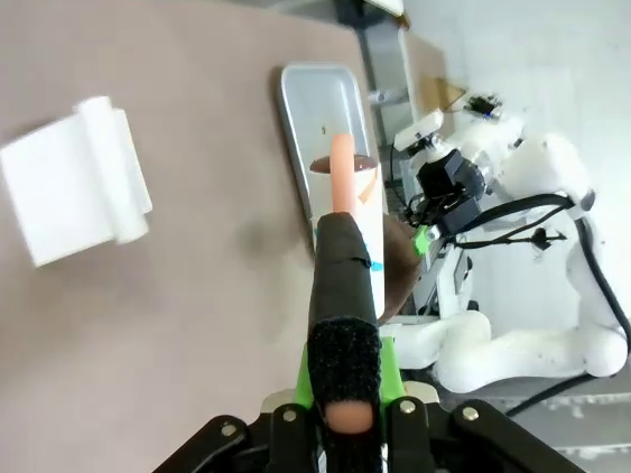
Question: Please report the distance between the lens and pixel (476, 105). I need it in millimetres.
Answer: About 2069 millimeters

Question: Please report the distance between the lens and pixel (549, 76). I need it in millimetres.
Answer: About 3112 millimeters

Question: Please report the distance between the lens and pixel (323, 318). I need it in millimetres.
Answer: About 106 millimeters

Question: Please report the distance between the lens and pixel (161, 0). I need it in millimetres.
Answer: About 408 millimeters

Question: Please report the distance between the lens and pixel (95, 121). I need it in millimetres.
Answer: About 253 millimeters

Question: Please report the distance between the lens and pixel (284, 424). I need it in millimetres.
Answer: About 101 millimeters

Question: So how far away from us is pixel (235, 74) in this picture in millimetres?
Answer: About 534 millimeters

